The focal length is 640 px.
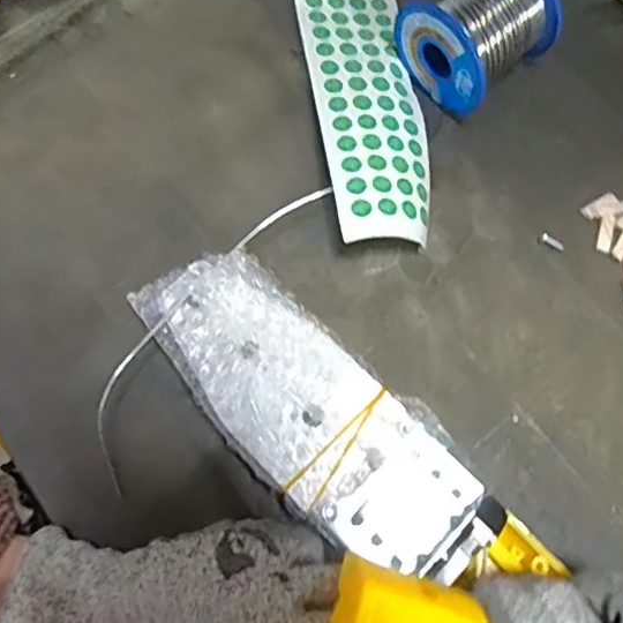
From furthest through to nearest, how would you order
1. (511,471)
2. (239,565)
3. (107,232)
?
(107,232), (511,471), (239,565)

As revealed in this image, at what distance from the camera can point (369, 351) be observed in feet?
1.045

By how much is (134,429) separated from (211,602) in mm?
101

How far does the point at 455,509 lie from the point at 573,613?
0.057 metres

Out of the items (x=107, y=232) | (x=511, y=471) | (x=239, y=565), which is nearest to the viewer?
(x=239, y=565)

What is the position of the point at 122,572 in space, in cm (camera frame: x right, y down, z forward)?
(-7.3, 10.2, 26.5)

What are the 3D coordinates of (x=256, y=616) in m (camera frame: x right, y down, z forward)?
(-0.018, 0.105, 0.230)

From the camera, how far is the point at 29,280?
34.0cm

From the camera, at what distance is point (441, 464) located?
0.886 feet

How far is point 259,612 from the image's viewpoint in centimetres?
23.1

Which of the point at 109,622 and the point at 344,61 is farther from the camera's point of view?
the point at 344,61

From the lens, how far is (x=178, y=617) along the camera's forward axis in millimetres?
238

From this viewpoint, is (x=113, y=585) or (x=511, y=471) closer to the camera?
(x=113, y=585)

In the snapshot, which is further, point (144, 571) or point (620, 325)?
point (620, 325)

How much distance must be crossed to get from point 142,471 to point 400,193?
18.0 centimetres

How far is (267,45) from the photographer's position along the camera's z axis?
363 mm

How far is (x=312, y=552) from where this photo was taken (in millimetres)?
260

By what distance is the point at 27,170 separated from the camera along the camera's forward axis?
14.03 inches

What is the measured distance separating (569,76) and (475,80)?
8.3 centimetres

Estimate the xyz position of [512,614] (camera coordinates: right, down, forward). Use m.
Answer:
(0.067, 0.101, 0.215)

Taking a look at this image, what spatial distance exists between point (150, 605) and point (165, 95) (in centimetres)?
25.6

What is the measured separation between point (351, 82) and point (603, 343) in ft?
0.615

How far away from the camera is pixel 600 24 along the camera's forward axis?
37.0 centimetres
